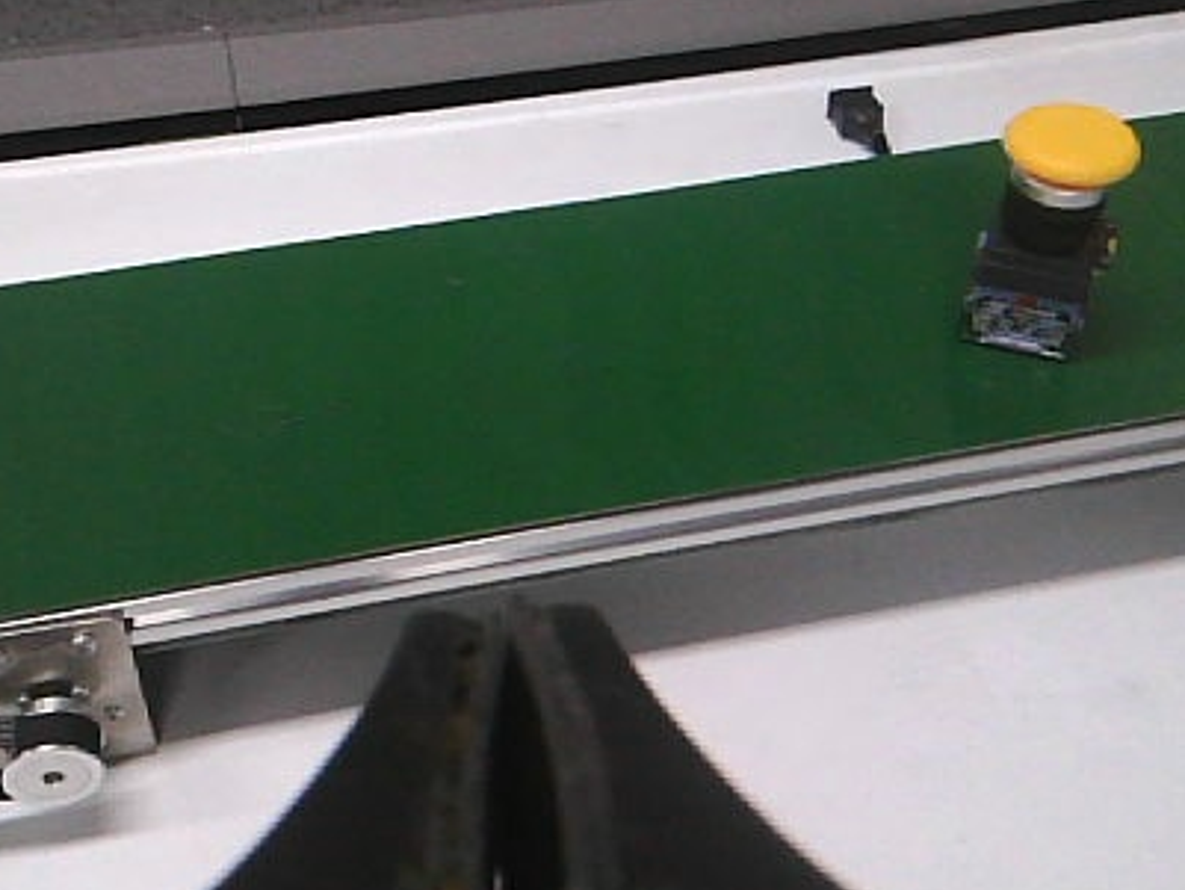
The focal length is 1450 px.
Operator: Edge to edge, how wide is the yellow button near (x=1068, y=143)?
Robot: 3.8 cm.
